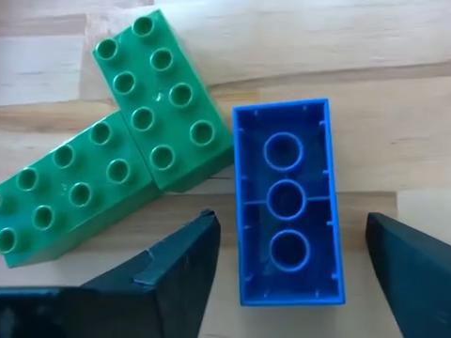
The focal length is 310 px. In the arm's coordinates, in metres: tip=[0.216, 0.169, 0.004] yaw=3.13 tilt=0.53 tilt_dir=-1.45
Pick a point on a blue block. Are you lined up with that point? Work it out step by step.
Blue block: at (287, 201)
Going straight down, the gripper lands at: (294, 224)
Offset right in the image ≈ -0.002 m
Offset up in the image ≈ 0.008 m
Image right, in the arm's axes = (cos(yaw), sin(yaw)) = (cos(3.13), sin(3.13)) = (-1.000, 0.012)
Image up, in the arm's axes = (-sin(yaw), cos(yaw)) = (-0.012, -1.000)
Move = offset right × image right + offset up × image up = -0.002 × (-1.000, 0.012) + 0.008 × (-0.012, -1.000) = (0.002, -0.008) m
Target = tip + move = (0.216, 0.169) + (0.002, -0.008) = (0.218, 0.161) m
Length of the move = √(0.002² + (-0.008)²) = 0.008 m
Lined up (within 0.02 m)? 0.008 < 0.02, so yes
